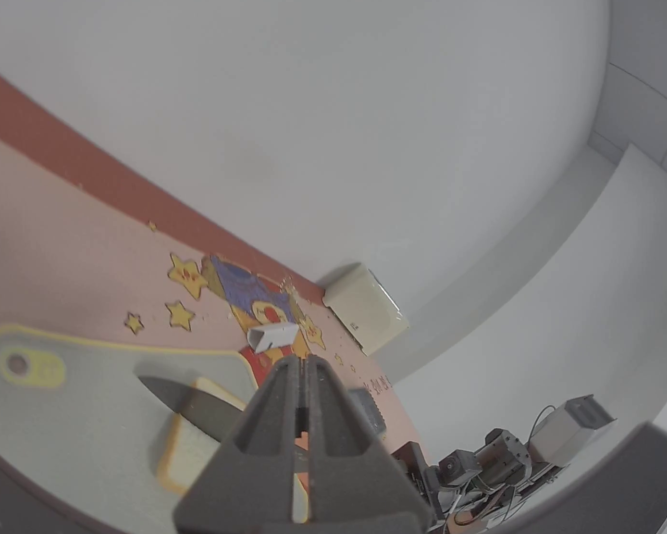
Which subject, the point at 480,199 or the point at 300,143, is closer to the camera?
the point at 300,143

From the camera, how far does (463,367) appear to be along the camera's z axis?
51.86 inches

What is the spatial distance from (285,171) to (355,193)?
0.663 ft

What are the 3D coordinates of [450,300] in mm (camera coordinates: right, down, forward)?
(708, 210, 1489)

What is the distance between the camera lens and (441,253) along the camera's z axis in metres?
1.155

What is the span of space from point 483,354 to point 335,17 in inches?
61.86

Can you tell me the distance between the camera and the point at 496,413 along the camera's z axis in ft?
3.695

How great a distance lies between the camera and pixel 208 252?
41.8cm

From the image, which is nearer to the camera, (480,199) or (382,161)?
(382,161)

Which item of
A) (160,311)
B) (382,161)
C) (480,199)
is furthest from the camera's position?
(480,199)

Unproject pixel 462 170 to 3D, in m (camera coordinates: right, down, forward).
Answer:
(0.446, -0.313, 0.779)

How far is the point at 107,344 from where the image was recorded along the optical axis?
0.160 metres

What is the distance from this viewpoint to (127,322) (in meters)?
0.193

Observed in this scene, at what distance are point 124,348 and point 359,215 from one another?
581mm

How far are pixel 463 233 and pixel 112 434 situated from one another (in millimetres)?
1319

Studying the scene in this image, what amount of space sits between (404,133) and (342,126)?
18.6 centimetres

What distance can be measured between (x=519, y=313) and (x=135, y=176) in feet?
5.522

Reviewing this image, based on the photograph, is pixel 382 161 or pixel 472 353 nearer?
pixel 382 161

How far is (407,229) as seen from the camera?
32.87 inches

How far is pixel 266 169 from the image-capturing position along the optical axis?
16.54 inches

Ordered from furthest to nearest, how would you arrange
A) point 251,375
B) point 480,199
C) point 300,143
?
point 480,199 > point 300,143 > point 251,375

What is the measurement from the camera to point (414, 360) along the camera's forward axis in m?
1.423

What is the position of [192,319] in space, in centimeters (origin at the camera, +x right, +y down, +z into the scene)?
(-17.3, 7.0, 28.2)
